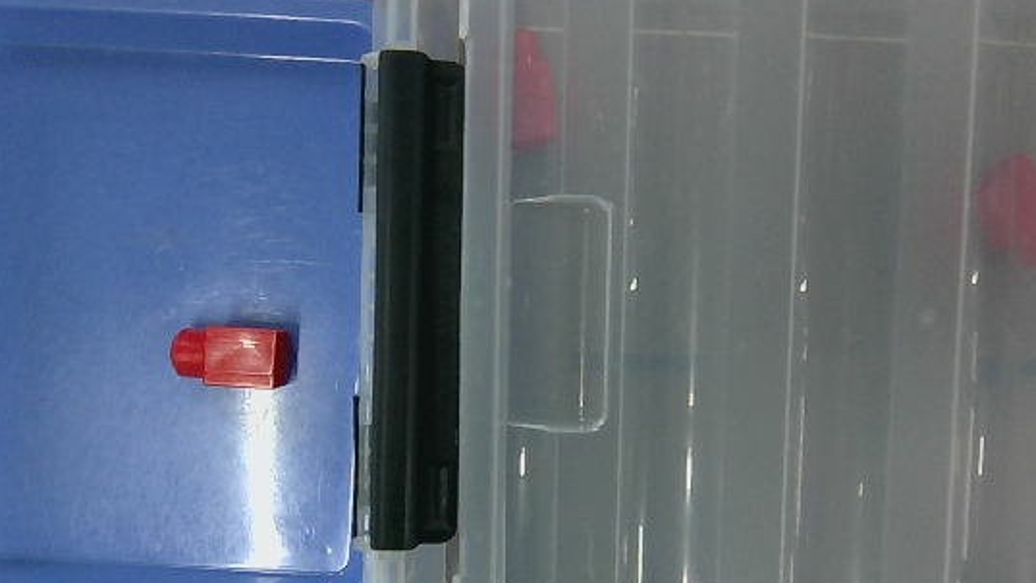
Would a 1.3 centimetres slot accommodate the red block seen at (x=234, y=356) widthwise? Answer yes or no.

No

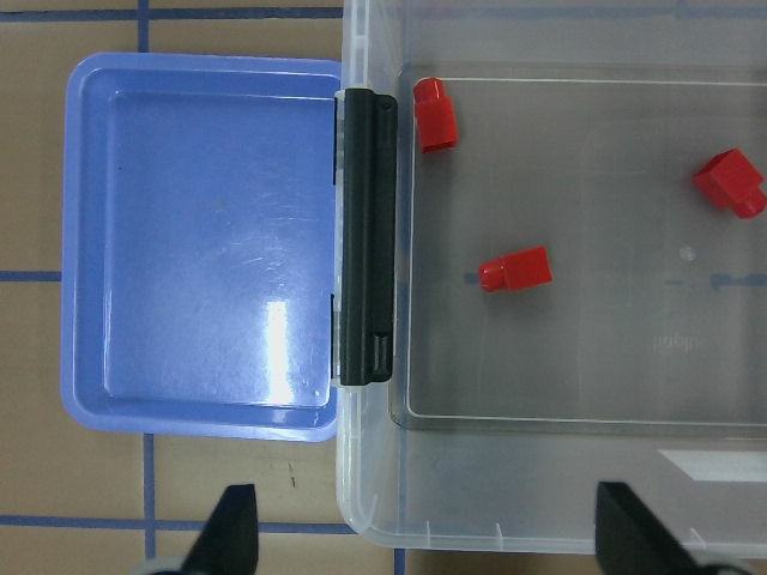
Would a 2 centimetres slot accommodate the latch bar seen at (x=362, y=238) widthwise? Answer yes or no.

No

